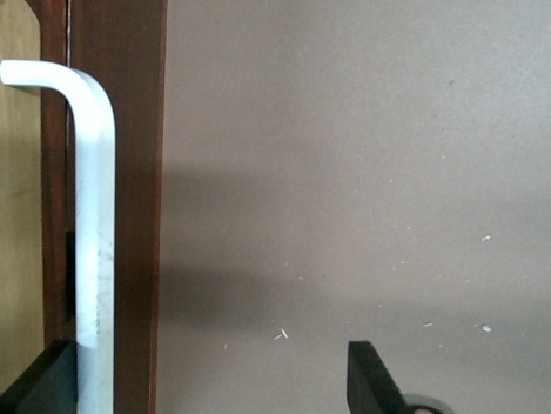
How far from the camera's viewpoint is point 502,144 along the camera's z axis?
26.2cm

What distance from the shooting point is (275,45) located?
268 mm

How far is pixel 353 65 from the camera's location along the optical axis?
0.869 feet

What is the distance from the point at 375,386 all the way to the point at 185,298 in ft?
0.639

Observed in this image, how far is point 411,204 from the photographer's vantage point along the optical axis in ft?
0.895

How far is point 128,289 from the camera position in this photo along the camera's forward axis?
0.820 feet

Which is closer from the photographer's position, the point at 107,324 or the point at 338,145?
the point at 107,324

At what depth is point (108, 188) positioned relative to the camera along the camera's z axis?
0.450ft

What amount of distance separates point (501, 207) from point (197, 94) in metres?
0.190

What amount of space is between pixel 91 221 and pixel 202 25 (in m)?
0.179

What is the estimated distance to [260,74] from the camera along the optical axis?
272 millimetres

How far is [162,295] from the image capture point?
0.989 ft

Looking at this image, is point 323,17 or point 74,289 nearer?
point 74,289

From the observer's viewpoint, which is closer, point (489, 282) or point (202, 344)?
point (489, 282)

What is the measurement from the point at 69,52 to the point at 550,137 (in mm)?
248

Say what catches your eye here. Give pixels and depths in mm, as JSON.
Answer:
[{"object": "handle", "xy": [94, 256], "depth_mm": 136}, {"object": "brass plate", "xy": [8, 199], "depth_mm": 140}]

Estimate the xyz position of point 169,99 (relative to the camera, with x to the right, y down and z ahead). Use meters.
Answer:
(-0.067, -0.068, 0.281)

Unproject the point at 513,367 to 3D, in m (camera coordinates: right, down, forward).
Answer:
(0.140, 0.094, 0.280)
